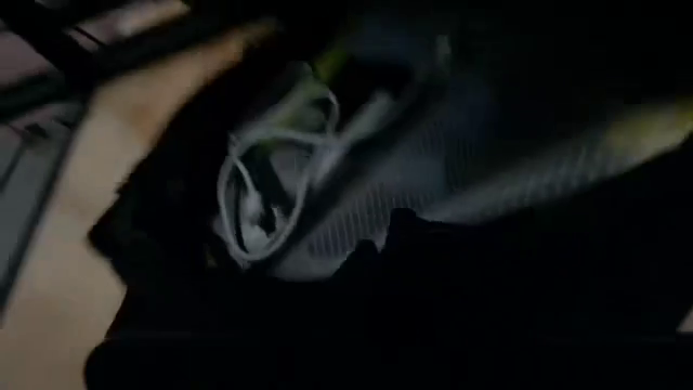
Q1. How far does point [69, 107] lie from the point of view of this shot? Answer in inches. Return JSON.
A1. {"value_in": 17.9}

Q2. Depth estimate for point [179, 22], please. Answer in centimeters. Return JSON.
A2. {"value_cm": 45.0}

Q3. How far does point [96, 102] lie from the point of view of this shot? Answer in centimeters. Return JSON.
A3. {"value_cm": 45.7}

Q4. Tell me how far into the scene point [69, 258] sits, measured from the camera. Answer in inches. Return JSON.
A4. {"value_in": 12.4}

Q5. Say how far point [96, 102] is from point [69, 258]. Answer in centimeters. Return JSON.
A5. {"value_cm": 24.2}

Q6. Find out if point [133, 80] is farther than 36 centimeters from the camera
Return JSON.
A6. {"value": true}

